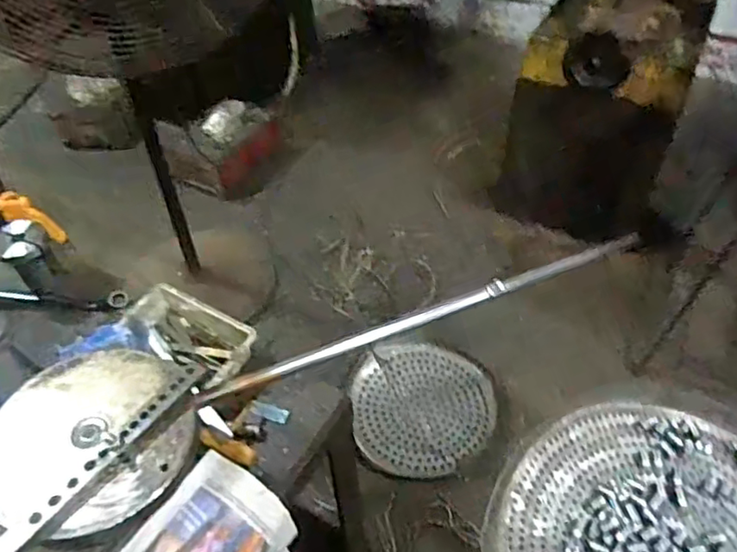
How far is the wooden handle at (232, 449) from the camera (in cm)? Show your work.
Edges: (200, 430), (256, 462)
Real size ≈ 6.9 cm
Size in pixels = √((256 - 200)² + (462 - 430)²) = 64 px
Focal length ≈ 600 px
Distance from the camera = focal length × real size / size in pixels = 600 × 6.9 / 64 = 64.7 cm
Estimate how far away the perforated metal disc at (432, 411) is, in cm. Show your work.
Edges: (351, 410), (497, 410)
Real size ≈ 36.5 cm
Size in pixels = 497 - 351 = 146 px
Distance from the camera = focal length × real size / size in pixels = 600 × 36.5 / 146 = 150.0 cm
